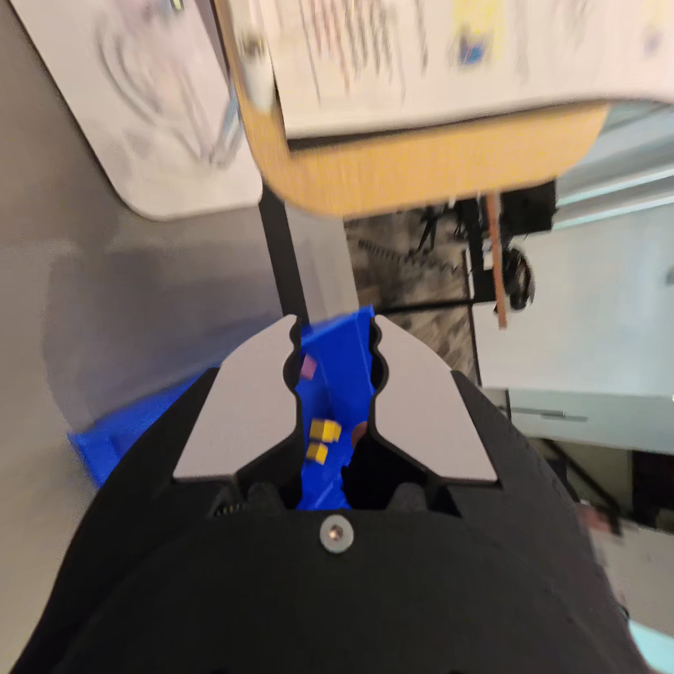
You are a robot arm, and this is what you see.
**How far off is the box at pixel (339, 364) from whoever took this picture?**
Somewhere near 414 millimeters.

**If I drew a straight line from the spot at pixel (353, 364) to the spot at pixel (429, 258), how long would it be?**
2931 millimeters

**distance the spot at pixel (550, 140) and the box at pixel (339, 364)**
That's roughly 316 millimeters.

